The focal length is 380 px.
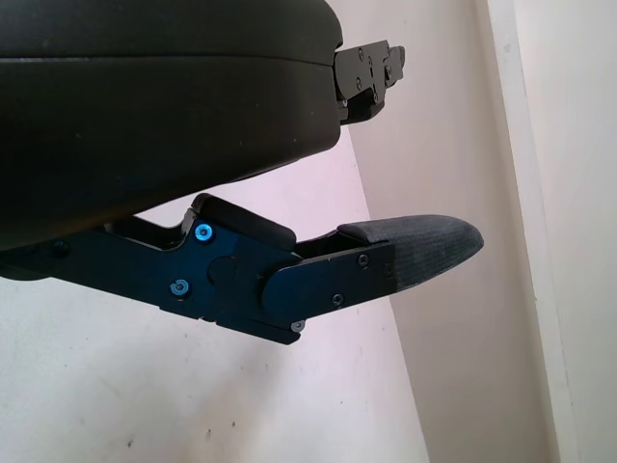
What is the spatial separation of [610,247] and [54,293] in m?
0.56

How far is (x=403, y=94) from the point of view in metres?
0.48

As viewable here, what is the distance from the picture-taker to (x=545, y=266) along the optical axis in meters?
0.46

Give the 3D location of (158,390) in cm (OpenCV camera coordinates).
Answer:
(-7.2, 7.7, 18.1)

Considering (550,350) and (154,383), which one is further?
(550,350)

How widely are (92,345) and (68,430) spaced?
0.104 feet

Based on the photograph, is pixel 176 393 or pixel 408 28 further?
pixel 408 28

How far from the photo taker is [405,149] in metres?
0.50

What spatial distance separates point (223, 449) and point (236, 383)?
0.119 feet

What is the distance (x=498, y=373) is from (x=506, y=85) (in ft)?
1.29

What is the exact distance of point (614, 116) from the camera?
1.371 feet

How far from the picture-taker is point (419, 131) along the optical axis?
491mm

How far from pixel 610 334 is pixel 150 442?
1.844ft

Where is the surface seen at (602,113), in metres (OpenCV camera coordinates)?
(0.331, -0.131, 0.421)

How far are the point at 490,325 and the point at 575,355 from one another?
11.5cm

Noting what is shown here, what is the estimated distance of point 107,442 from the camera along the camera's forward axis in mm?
153

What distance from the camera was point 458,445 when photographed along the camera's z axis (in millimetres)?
601

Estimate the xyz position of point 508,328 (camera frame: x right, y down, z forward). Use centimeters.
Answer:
(27.9, 13.7, 52.1)

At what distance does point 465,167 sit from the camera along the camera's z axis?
1.584 feet

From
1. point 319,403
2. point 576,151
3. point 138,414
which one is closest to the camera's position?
point 138,414

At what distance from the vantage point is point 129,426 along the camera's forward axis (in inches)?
6.42

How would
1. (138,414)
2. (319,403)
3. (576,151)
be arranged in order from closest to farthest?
(138,414), (319,403), (576,151)
